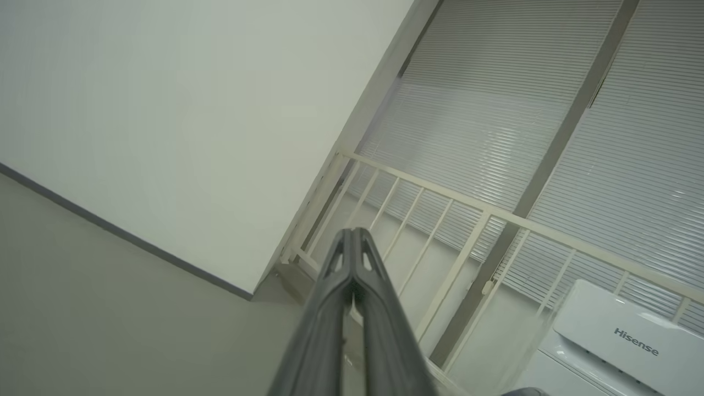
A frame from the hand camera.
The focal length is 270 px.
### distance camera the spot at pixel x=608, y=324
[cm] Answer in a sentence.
The spot at pixel x=608, y=324 sits about 41.2 cm away.

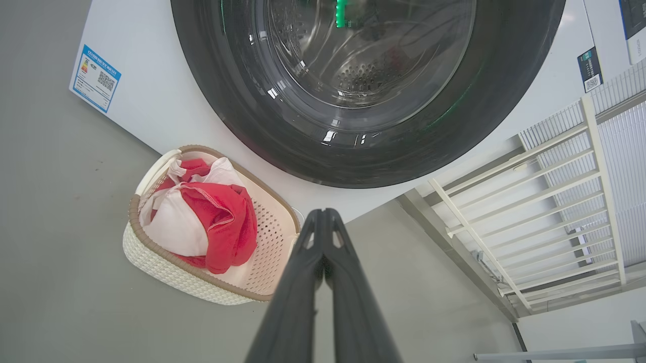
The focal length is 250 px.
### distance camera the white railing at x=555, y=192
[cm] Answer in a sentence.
The white railing at x=555, y=192 sits about 152.6 cm away.

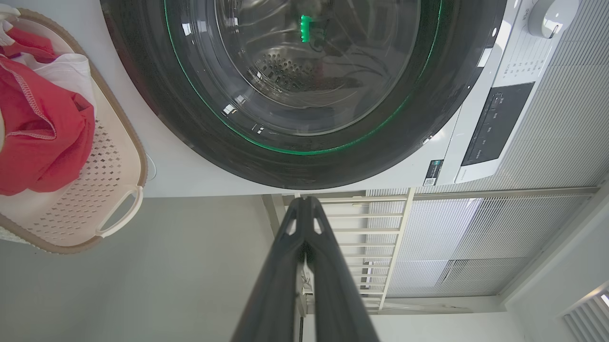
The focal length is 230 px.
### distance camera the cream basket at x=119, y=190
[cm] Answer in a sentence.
The cream basket at x=119, y=190 sits about 43.2 cm away.

